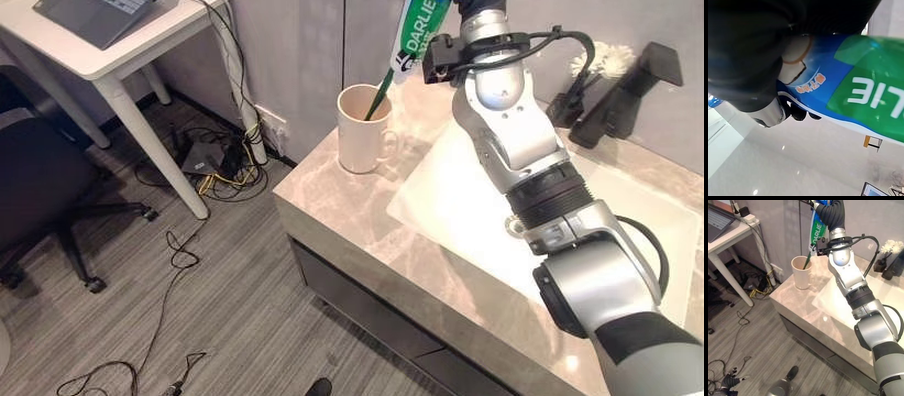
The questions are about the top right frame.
The spot at pixel column 792, row 76 — depth? (in cm) Just the number.
=> 9.2
Does the spot at pixel column 775, row 39 appear closer to the camera than the spot at pixel column 765, row 179 in this picture?
=> yes
Please report the distance between the lens and the spot at pixel column 887, row 86. (in cm) Just the number.
=> 8.2
Give me the range from the camera to the spot at pixel column 857, row 68. (in cm) Just the number.
=> 8.5
What is the distance between the camera and the spot at pixel column 868, row 54? (in cm) Just the number.
=> 7.5
Can you tell how far the spot at pixel column 846, row 61 is from the camera? (in cm) Just the number.
=> 8.6
The spot at pixel column 887, row 86 and the spot at pixel column 765, row 179: distance? (in cm) Just the number.
=> 137.0
In the actual world, the spot at pixel column 857, row 68 is how far from the spot at pixel column 846, row 61? (in cm) Just the number.
=> 0.8
